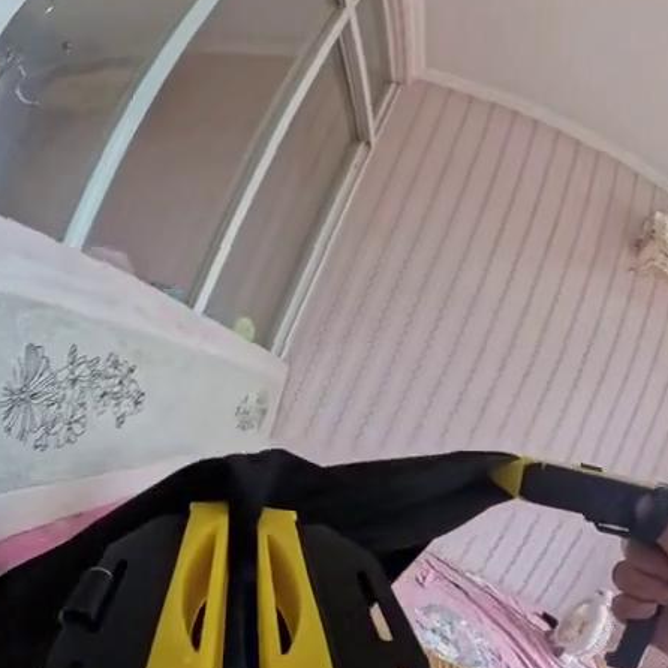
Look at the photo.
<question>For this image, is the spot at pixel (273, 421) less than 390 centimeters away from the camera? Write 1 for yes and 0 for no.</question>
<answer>1</answer>
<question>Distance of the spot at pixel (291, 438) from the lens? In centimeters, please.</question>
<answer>218 centimeters</answer>
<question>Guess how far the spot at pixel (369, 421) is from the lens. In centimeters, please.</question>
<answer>217 centimeters</answer>
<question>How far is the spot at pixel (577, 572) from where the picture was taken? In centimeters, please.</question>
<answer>188 centimeters</answer>
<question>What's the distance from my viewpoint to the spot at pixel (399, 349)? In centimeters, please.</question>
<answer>219 centimeters</answer>
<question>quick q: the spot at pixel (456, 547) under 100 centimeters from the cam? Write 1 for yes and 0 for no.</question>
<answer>0</answer>
